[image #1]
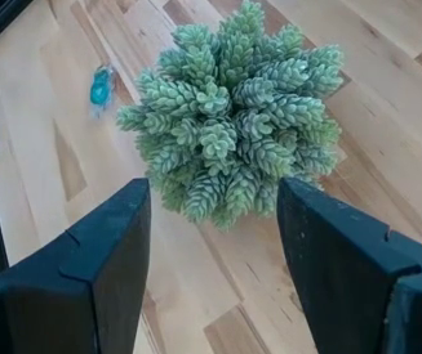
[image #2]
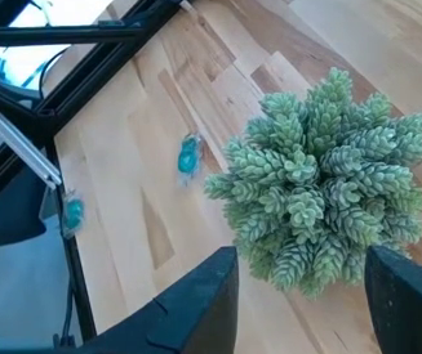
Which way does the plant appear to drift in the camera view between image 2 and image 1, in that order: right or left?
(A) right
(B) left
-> B
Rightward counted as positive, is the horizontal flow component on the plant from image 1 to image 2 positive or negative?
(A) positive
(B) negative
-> A
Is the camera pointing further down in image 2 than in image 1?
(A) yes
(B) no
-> B
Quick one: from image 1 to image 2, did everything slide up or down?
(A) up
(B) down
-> B
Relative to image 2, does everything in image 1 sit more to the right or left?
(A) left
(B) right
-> A
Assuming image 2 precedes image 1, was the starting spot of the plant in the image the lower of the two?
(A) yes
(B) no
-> A
